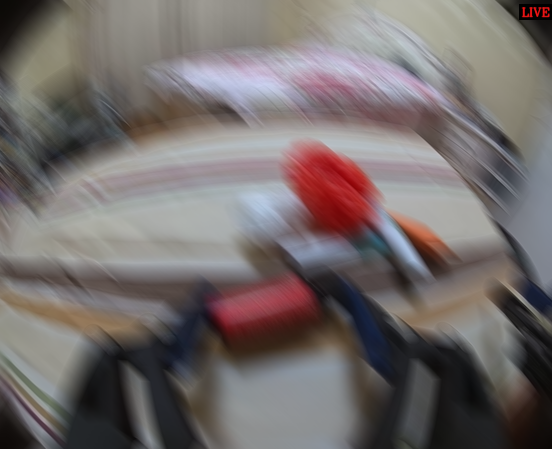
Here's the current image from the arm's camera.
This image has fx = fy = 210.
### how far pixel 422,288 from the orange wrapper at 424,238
about 3.8 centimeters

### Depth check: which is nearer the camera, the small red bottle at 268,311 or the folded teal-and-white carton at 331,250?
the small red bottle

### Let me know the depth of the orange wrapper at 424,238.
about 13.8 centimeters

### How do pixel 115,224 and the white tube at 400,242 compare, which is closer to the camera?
the white tube at 400,242

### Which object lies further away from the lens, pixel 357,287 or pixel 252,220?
pixel 252,220

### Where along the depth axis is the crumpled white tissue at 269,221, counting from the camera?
about 13.0 centimeters

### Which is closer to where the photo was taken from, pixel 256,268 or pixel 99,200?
pixel 256,268

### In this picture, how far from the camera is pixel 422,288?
about 13.2 centimeters

